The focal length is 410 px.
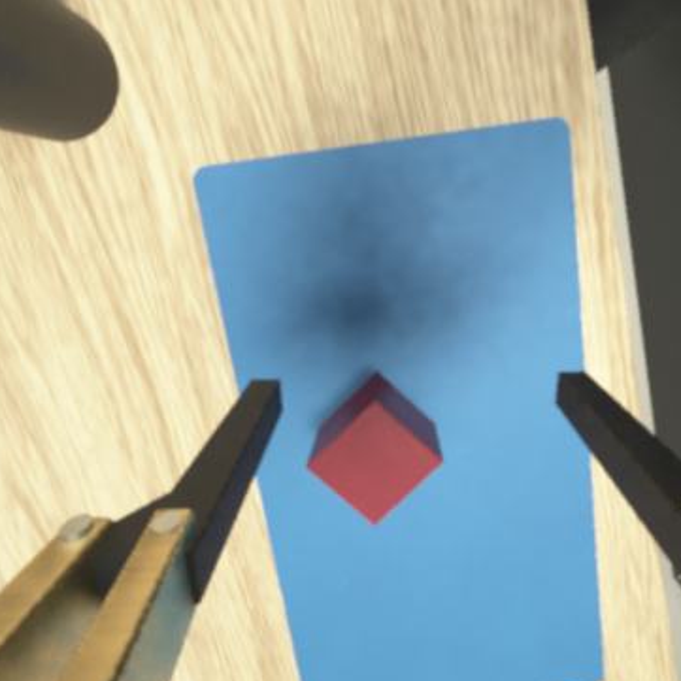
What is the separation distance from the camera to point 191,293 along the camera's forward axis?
0.839 feet

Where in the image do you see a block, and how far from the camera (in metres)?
[376,449], 0.225 metres

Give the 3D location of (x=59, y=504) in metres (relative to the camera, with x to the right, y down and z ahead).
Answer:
(-0.173, 0.099, 0.309)

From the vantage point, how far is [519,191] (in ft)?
0.699

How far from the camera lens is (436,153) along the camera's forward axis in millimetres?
213

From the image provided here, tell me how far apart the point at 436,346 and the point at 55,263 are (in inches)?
8.89

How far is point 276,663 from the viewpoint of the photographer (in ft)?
1.085

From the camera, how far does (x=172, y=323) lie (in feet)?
0.862

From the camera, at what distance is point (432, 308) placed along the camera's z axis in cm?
24.0

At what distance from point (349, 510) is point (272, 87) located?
0.259m

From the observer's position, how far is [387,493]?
232mm

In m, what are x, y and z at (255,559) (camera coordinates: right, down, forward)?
(-0.051, 0.139, 0.307)

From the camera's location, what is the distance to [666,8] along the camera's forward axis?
0.250 metres
